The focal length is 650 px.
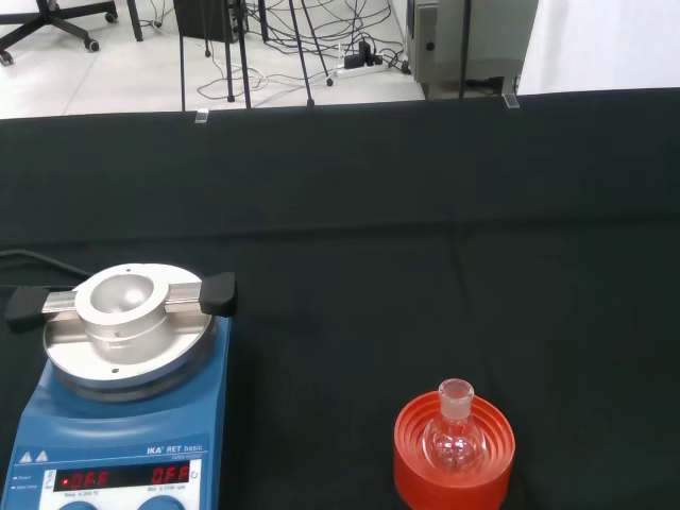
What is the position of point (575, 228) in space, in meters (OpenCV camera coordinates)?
(0.284, -0.033, 0.798)

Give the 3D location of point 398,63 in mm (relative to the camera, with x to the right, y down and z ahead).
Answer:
(249, -863, 2909)

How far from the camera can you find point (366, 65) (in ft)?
9.540

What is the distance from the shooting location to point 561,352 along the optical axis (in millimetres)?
647

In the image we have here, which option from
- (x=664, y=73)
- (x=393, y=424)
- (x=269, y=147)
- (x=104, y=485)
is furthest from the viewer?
(x=664, y=73)

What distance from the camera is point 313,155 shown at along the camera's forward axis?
939mm

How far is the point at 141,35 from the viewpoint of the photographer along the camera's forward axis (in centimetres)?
320.6

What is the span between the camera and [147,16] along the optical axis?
340.4 cm

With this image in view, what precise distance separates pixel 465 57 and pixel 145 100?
1.316 m

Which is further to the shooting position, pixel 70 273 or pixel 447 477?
pixel 70 273

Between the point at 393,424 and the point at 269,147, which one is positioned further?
the point at 269,147

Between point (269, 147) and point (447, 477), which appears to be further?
point (269, 147)

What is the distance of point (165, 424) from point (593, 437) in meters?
0.365

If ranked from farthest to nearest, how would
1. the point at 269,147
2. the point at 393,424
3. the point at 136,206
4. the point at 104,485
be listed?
the point at 269,147
the point at 136,206
the point at 393,424
the point at 104,485

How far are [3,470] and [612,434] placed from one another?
52.6 cm

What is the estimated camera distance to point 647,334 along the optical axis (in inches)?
26.12

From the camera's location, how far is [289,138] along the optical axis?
3.204 feet

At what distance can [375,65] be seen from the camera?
2.910 m

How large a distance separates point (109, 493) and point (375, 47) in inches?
111.44

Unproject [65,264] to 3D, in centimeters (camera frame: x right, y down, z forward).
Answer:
(-32.4, 0.9, 76.3)

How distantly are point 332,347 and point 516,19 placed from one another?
6.155 feet

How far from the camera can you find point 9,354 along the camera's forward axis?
2.160ft

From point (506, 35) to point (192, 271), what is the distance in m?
1.830
